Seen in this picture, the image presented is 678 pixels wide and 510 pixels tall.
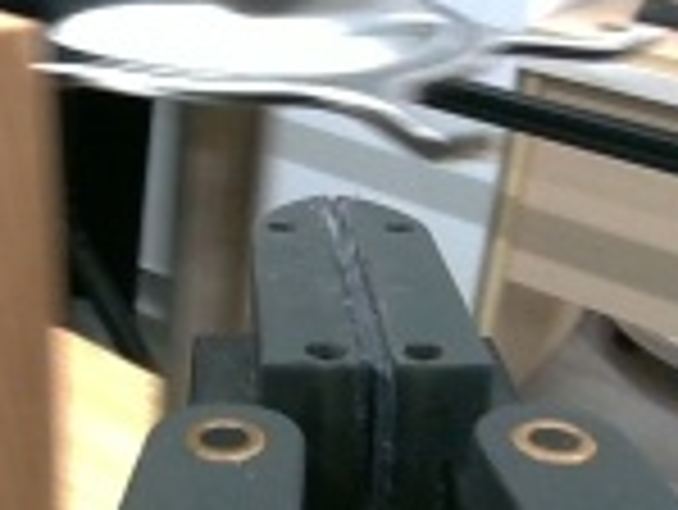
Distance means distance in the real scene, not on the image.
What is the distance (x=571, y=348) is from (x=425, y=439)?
2.068m

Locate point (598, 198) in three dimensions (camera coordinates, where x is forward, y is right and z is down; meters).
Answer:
(1.523, 0.386, -0.087)

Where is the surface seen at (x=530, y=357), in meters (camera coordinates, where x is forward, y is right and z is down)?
(1.926, 0.359, 0.193)

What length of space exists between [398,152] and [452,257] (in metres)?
0.193

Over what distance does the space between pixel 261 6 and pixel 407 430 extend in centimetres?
8.5

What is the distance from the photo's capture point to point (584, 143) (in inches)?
45.29

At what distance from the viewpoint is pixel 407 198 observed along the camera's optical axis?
1646mm

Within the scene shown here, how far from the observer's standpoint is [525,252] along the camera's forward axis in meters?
1.617

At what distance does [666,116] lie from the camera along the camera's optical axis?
1.379 metres

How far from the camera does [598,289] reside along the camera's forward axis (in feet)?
5.142

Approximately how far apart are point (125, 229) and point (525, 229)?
708 millimetres

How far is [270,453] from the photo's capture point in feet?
0.227

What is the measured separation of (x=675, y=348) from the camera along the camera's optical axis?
1946 mm

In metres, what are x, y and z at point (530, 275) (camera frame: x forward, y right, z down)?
(1.624, 0.303, 0.031)

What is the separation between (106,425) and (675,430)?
1399 mm

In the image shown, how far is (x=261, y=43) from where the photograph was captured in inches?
5.51

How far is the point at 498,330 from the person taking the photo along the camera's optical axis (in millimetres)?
1705
